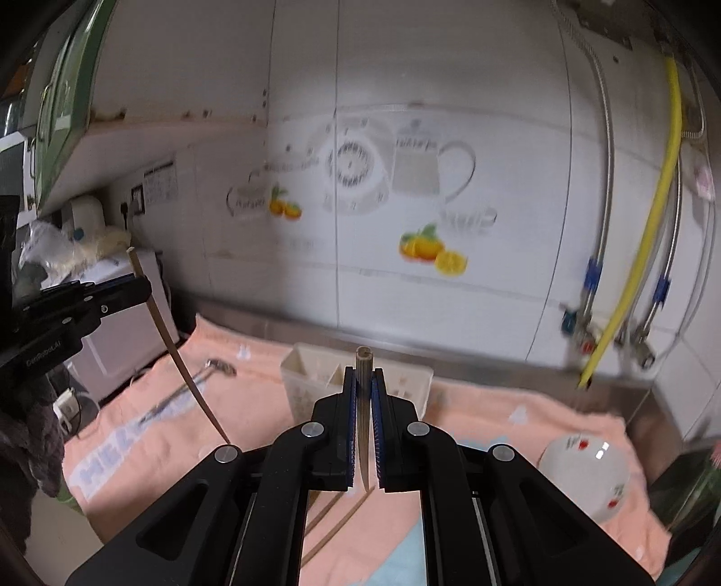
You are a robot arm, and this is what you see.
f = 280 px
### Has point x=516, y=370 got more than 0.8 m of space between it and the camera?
No

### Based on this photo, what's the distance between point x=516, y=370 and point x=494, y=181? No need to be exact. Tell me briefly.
Around 0.29 m, point to point.

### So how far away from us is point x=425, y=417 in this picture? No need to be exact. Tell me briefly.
Roughly 0.44 m.

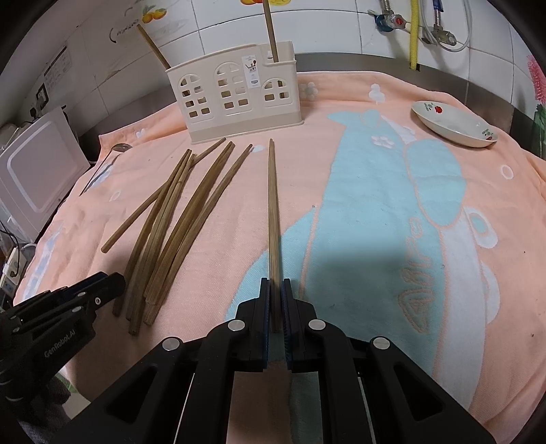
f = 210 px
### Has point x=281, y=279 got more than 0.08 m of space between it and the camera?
Yes

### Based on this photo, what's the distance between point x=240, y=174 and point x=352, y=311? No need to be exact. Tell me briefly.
Around 0.18 m, point to point.

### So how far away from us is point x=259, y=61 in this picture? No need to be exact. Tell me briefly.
Roughly 0.22 m.

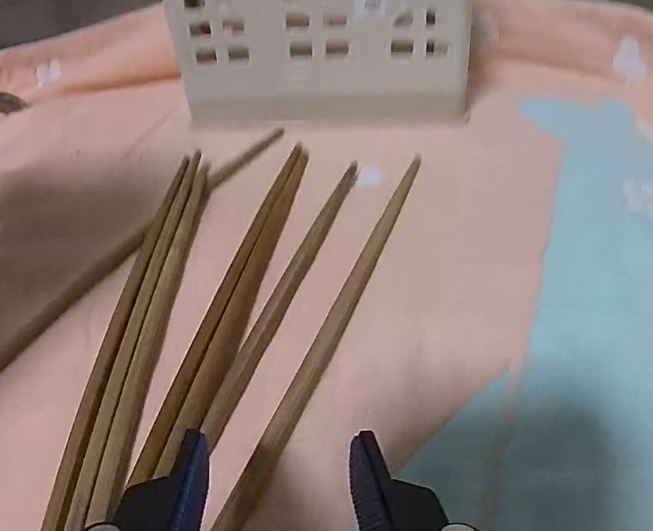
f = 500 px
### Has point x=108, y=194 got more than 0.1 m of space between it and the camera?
Yes

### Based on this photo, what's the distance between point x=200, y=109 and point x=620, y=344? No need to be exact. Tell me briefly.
Around 0.29 m, point to point.

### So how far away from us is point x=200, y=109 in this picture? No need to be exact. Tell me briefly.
Roughly 0.32 m.

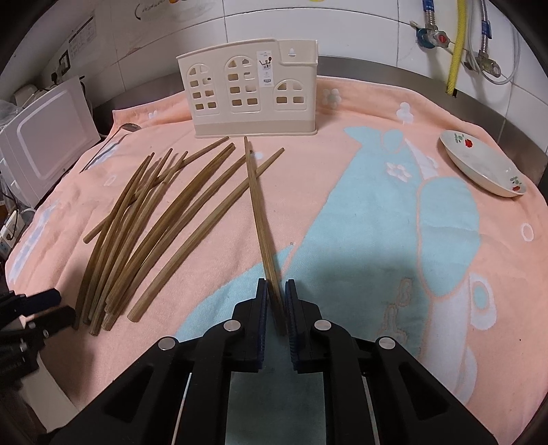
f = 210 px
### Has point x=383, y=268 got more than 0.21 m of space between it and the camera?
No

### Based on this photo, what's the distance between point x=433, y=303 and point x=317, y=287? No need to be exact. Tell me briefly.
Around 0.09 m, point to point.

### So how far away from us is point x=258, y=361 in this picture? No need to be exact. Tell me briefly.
Roughly 0.06 m.

